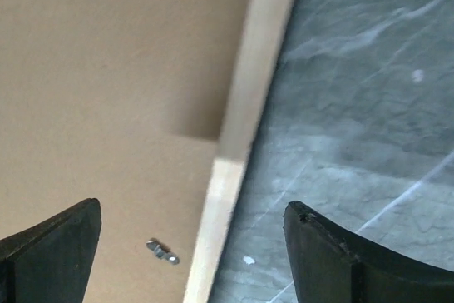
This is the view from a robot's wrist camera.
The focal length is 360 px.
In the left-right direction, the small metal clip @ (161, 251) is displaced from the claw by 0.023 m left.
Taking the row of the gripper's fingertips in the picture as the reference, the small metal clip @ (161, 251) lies below it.
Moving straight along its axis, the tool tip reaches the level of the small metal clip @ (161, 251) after 0.024 m.
